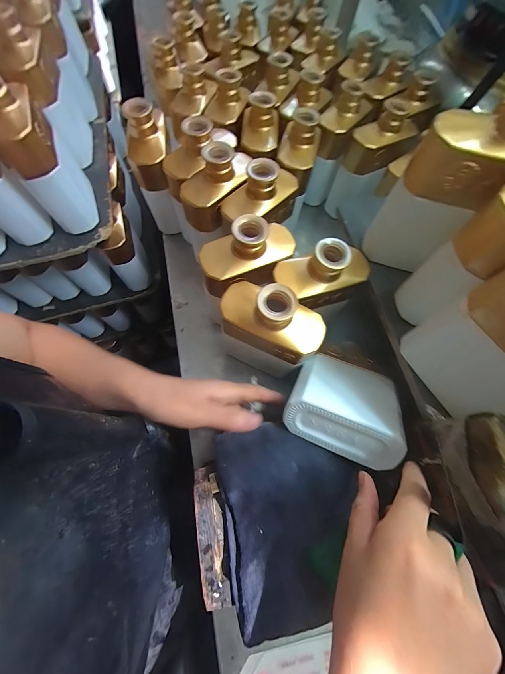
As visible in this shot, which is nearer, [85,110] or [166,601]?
[166,601]

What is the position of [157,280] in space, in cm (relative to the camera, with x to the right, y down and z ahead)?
(-21.1, -12.6, 58.3)

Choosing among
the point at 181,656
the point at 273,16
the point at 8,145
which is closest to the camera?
the point at 8,145

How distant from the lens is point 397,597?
0.143 m

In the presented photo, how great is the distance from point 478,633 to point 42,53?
690mm

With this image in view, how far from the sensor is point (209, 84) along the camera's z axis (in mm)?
385

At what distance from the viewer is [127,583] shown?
7.71 inches

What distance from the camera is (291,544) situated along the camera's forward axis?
0.748 ft

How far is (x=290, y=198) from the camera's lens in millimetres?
344

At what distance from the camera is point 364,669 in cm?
13.4

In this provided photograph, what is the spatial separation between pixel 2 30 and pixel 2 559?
54.8cm

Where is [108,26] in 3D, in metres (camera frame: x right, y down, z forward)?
(-0.346, -0.747, 0.629)

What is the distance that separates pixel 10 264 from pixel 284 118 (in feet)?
1.525

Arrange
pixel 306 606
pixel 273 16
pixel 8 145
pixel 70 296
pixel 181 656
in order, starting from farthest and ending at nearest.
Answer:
pixel 70 296
pixel 273 16
pixel 181 656
pixel 8 145
pixel 306 606

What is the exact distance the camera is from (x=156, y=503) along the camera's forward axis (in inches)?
9.50

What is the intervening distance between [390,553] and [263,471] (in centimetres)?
11.7

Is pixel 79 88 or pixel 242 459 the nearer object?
pixel 242 459

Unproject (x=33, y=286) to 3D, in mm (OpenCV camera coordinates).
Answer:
(-428, -99, 510)

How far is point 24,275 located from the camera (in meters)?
0.476

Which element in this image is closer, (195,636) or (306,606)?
(306,606)

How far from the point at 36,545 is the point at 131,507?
70 mm

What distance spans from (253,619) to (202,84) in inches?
23.74

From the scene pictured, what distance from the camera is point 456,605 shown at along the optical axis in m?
0.137
